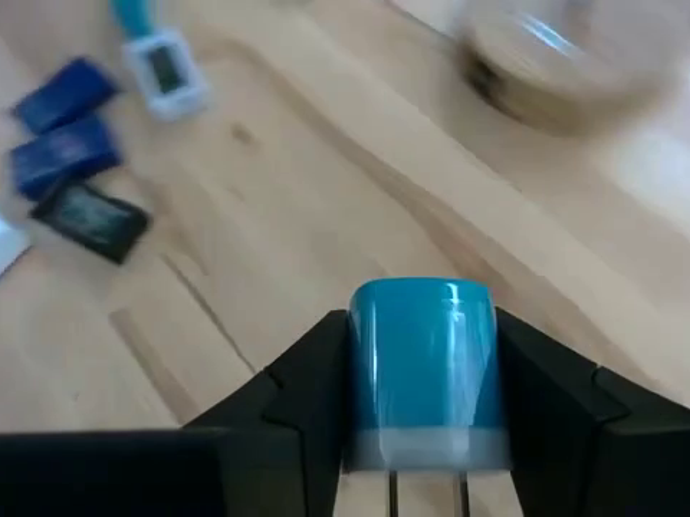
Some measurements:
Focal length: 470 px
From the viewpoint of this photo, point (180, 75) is 0.311 meters away.
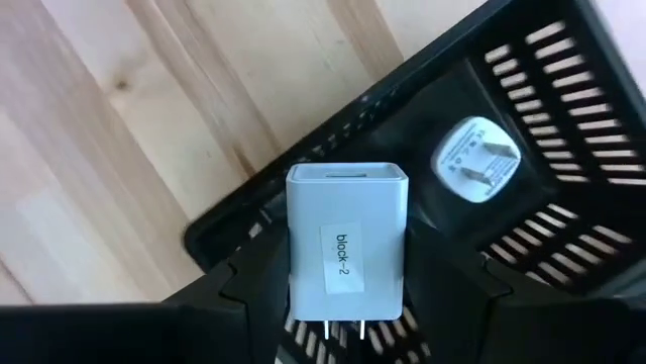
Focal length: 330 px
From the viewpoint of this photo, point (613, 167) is 0.129 meters away.
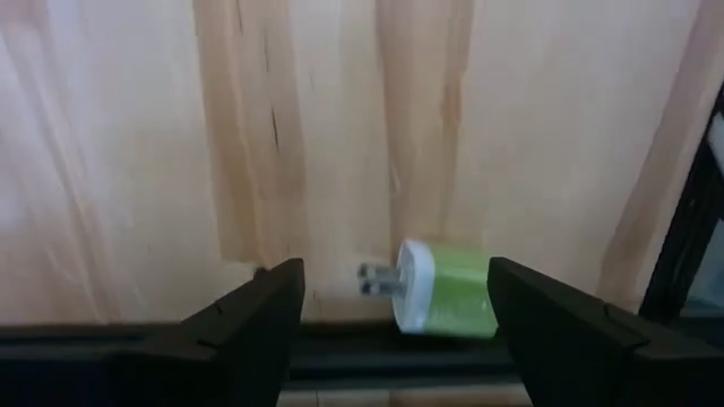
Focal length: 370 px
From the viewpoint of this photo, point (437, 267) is 0.128 meters away.
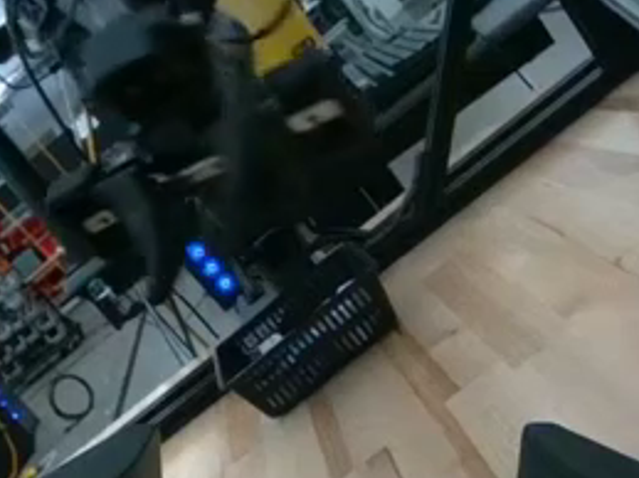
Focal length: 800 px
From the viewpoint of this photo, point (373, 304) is 0.618 meters away.
